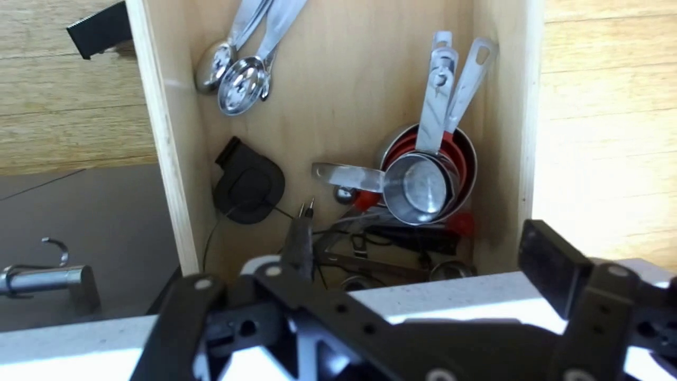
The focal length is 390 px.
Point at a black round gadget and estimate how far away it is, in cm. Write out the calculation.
Position in the image: (248, 183)
Edges: (226, 215), (264, 156)
Size in pixels = √((264 - 226)² + (215 - 156)²) = 70 px
Actual size ≈ 6.3 cm
Depth = focal length × actual size / size in pixels = 390 × 6.3 / 70 = 35.1 cm
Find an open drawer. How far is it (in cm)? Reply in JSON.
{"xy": [168, 135], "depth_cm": 25.4}
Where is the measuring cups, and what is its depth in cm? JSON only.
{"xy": [421, 186], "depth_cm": 30.6}
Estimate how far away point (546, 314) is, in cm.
24.3
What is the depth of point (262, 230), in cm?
36.2
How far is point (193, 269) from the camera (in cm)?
28.0
